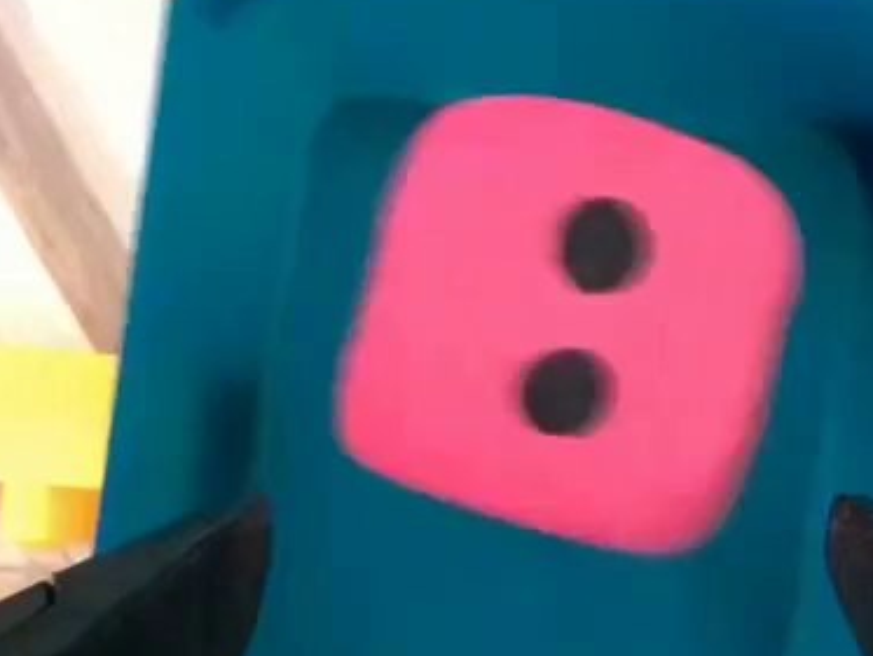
Before grasping the red die, what lateral and vertical alignment move is needed, in cm?
Right 0.5 centimetres, up 1.5 centimetres.
What's the remaining forward stroke to the red die, in cm?
4.2 centimetres.
